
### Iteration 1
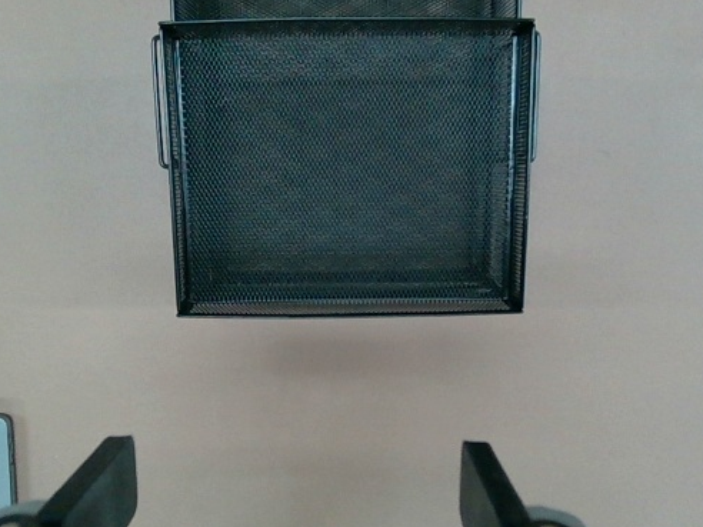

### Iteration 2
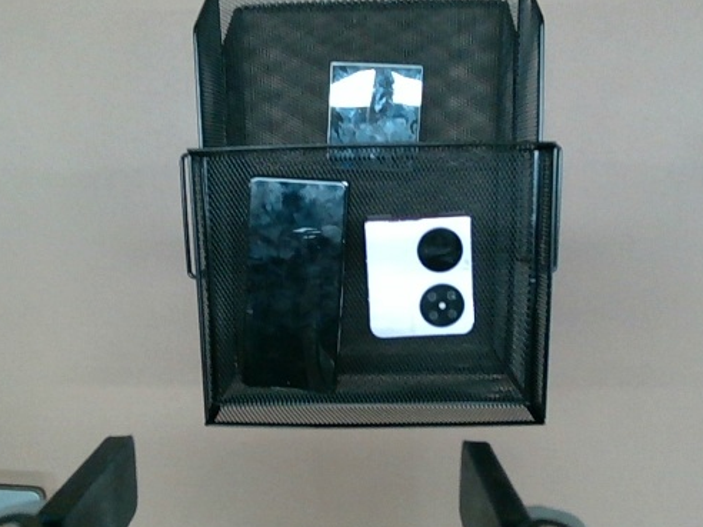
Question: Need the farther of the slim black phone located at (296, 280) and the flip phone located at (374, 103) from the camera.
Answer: The flip phone.

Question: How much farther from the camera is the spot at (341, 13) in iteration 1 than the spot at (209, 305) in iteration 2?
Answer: 7.9 cm.

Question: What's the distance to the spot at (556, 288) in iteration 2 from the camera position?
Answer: 53.9 cm.

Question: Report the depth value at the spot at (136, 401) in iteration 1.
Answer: 56.0 cm.

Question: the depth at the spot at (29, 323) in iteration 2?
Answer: 54.9 cm.

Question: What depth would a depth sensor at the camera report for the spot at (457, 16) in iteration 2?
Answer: 49.7 cm.

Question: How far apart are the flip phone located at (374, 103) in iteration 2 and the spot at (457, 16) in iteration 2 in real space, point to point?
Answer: 11.0 cm.

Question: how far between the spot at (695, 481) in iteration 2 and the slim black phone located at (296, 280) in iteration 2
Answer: 47.0 cm.

